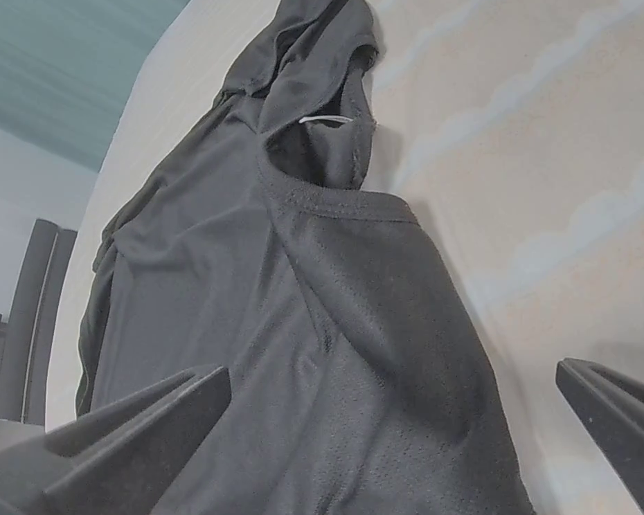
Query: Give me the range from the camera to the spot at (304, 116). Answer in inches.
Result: 8.2
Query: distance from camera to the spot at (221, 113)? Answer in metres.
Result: 0.359
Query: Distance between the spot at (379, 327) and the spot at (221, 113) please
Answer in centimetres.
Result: 31.4
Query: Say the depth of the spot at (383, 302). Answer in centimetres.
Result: 13.8
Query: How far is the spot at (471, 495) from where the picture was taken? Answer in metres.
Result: 0.106
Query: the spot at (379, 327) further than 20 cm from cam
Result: nope
